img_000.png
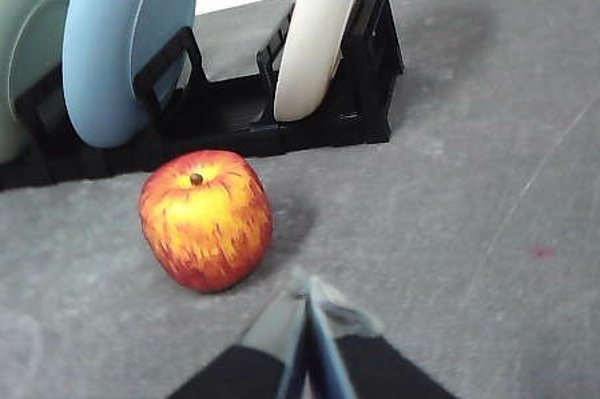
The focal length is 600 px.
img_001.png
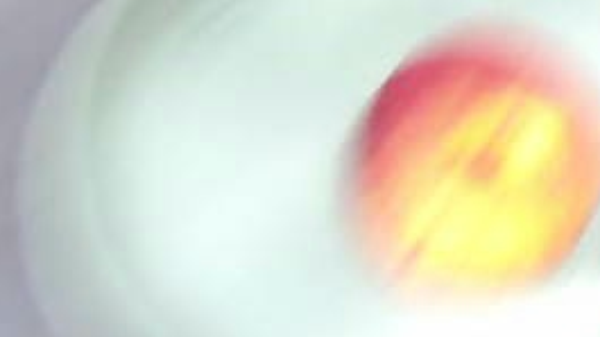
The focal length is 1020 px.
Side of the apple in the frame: right.
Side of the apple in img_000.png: left.
